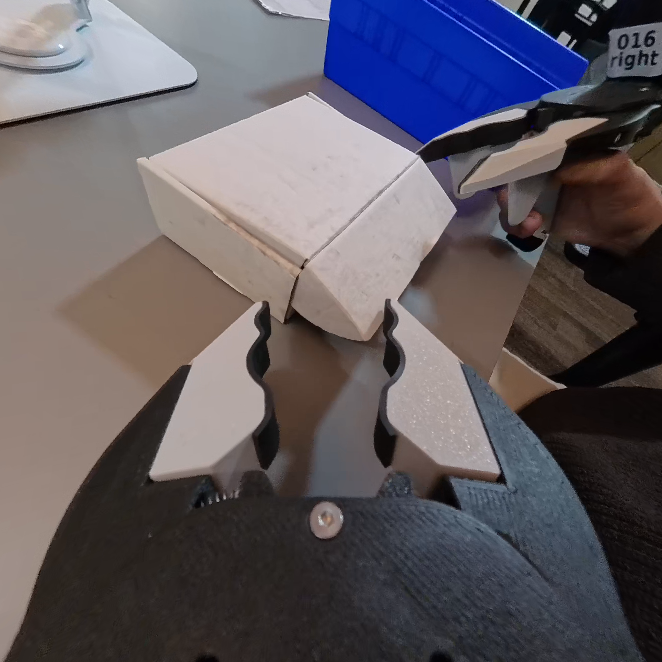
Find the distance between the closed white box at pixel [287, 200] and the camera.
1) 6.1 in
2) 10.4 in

1

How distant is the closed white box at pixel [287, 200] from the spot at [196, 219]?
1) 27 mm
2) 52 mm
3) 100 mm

2

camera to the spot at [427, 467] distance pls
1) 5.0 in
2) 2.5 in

2

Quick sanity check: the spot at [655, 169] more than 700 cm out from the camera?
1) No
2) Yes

1

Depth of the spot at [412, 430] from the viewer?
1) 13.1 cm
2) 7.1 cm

2

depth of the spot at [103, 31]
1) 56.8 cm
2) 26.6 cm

2

